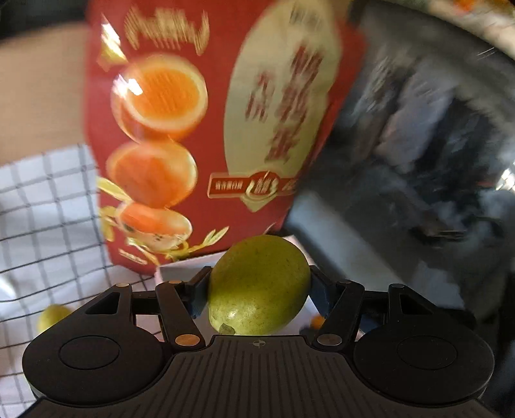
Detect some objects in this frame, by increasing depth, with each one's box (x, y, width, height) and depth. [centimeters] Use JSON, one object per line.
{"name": "yellow-green fruit", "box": [208, 235, 102, 100], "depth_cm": 11.1}
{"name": "orange fruit", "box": [112, 55, 96, 86], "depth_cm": 16.0}
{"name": "red food package", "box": [86, 0, 278, 274], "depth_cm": 18.4}
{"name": "orange fruit", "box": [106, 140, 91, 68], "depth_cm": 20.2}
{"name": "orange fruit", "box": [116, 202, 76, 50], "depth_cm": 24.1}

